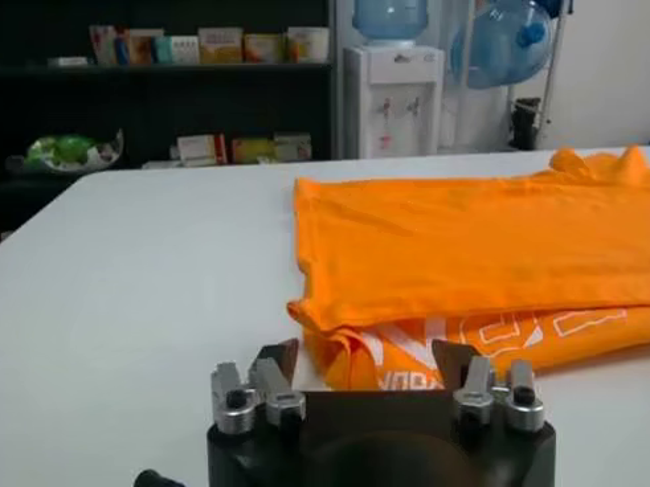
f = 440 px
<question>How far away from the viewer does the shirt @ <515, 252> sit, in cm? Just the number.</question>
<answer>36.6</answer>
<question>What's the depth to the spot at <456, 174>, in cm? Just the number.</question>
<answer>55.5</answer>
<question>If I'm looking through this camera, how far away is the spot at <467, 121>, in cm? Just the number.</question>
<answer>195.2</answer>
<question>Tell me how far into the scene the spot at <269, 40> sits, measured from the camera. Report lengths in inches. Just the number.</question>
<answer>64.0</answer>
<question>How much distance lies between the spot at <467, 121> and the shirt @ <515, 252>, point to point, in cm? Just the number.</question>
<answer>175.3</answer>
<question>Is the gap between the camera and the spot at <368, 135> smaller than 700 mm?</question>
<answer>nope</answer>
